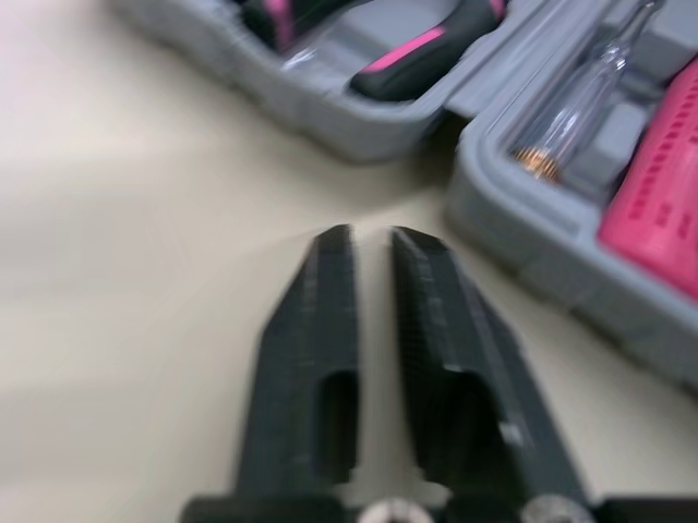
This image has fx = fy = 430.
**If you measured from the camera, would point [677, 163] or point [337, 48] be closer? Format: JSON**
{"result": "point [677, 163]"}

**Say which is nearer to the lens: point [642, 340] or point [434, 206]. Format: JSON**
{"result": "point [642, 340]"}

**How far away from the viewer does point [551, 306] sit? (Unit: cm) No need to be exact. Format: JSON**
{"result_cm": 10}

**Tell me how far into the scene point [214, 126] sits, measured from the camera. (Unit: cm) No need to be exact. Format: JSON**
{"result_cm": 11}

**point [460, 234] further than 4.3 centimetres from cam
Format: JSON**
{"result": true}

